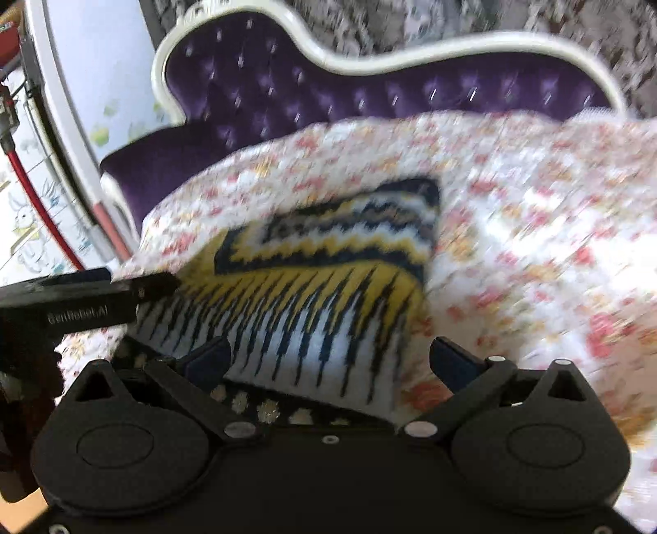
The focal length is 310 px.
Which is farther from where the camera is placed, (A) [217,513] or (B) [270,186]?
(B) [270,186]

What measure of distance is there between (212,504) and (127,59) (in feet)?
3.714

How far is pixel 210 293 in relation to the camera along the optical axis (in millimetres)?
194

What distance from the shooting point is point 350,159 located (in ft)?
1.551

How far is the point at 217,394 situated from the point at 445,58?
0.742 meters

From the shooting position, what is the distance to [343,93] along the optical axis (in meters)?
0.695

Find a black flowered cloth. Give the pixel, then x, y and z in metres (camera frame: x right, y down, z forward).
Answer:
(263, 406), at (-0.031, 0.061, 0.127)

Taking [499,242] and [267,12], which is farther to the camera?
[267,12]

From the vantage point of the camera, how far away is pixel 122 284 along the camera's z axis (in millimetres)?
137

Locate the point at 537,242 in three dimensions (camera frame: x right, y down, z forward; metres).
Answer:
(0.186, -0.026, 0.233)

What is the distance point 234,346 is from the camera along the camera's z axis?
15.8 cm

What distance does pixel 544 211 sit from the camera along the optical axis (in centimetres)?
24.7

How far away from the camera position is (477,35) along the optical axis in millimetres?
470

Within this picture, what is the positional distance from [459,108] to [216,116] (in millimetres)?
647

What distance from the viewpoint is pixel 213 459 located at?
4.7 centimetres

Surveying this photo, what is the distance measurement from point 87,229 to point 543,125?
1.466m

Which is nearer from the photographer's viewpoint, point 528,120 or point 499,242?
point 499,242

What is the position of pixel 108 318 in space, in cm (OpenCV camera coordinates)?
(-11.0, 2.4, 12.0)
